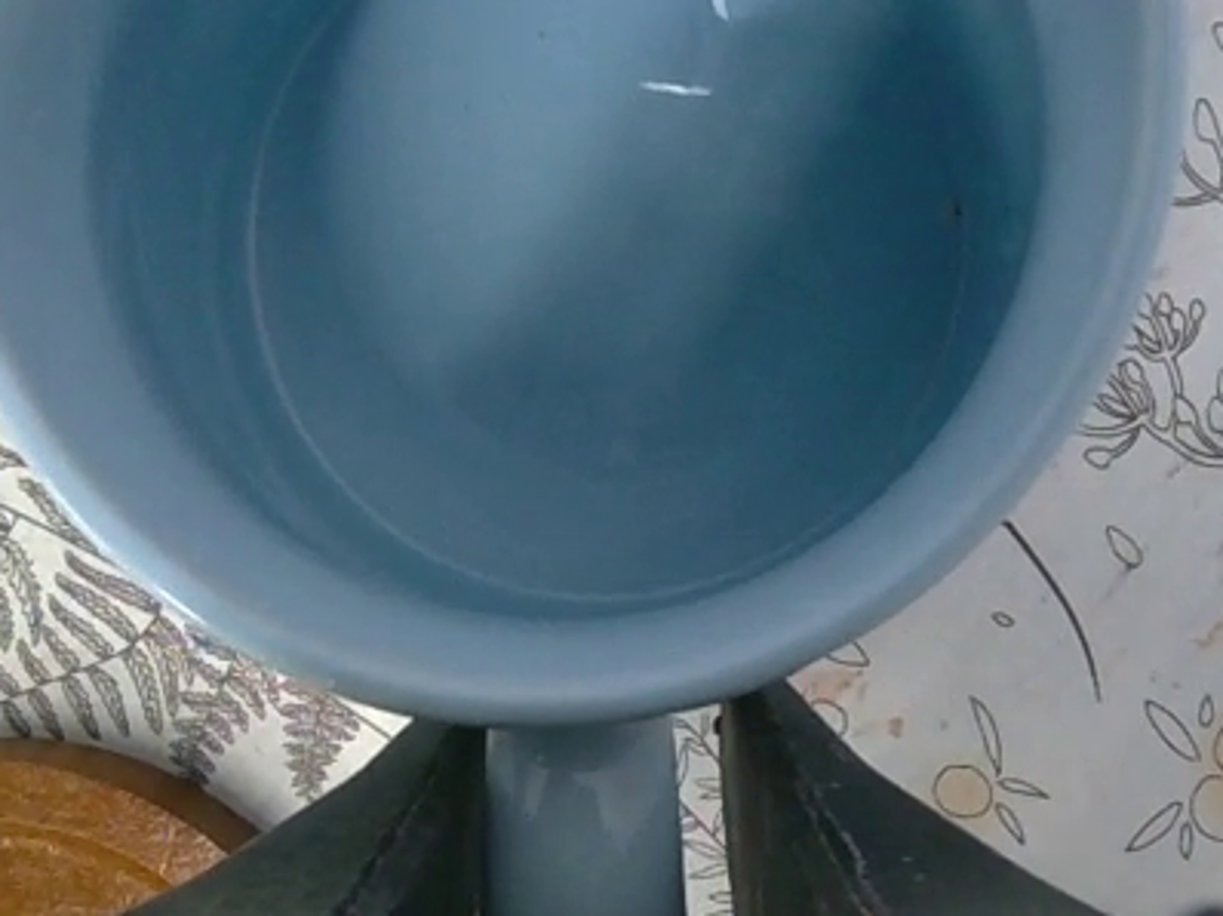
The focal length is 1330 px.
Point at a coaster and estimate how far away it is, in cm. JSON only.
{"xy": [10, 840], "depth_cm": 19.0}
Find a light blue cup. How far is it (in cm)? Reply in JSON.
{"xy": [542, 133], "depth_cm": 13.9}
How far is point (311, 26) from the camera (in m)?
0.14
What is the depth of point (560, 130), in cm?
13.9
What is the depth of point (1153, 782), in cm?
19.0
